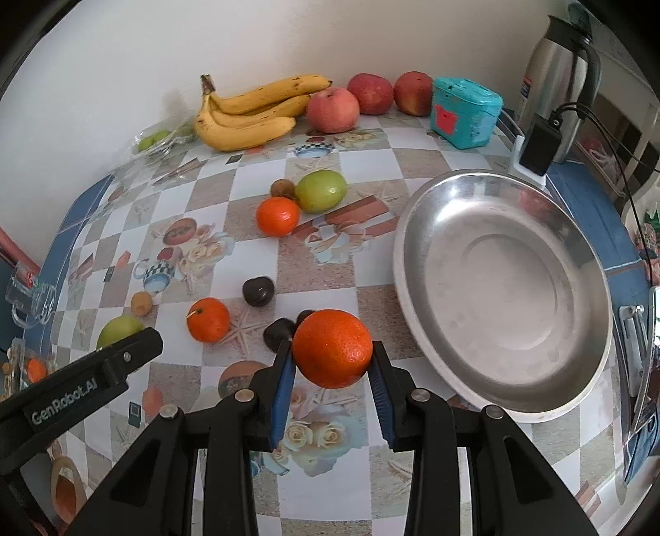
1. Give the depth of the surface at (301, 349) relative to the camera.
about 4.0 inches
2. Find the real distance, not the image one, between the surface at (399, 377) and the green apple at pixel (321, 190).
about 6.9 inches
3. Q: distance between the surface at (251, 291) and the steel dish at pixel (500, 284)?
about 8.3 inches
